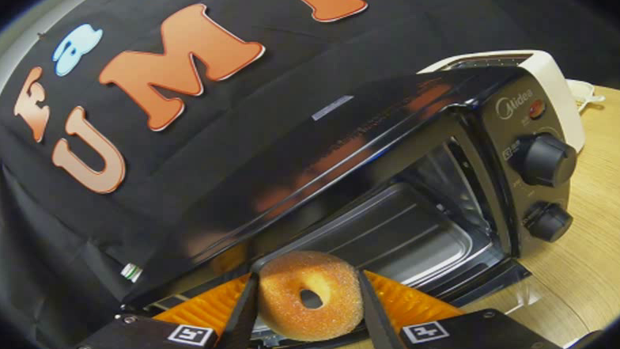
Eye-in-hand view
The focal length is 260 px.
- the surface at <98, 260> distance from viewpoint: 69 cm
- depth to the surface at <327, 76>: 57 cm
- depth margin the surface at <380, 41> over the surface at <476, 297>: 38 cm
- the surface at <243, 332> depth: 9 cm
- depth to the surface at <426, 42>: 53 cm
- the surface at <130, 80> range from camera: 52 cm
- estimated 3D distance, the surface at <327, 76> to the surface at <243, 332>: 59 cm
